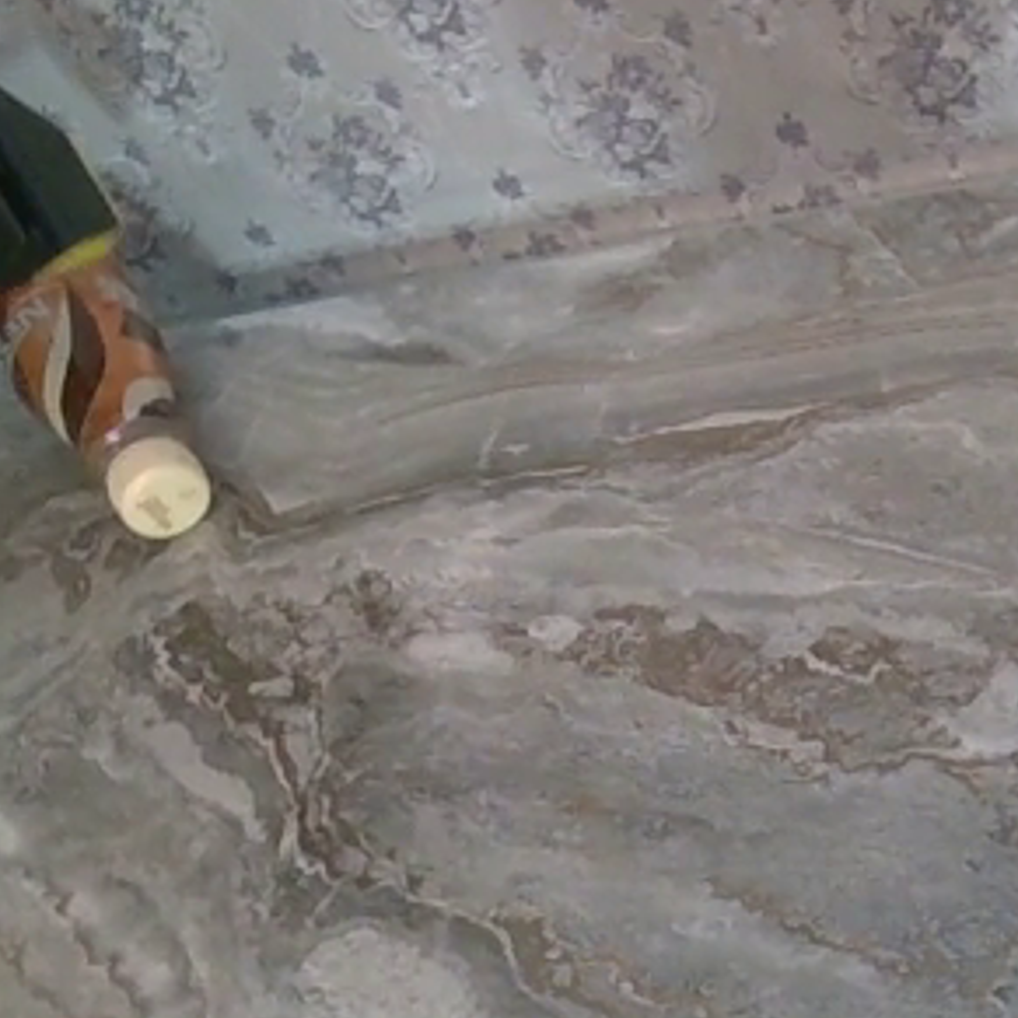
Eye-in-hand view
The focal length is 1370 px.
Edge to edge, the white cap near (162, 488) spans 1.3 inches.
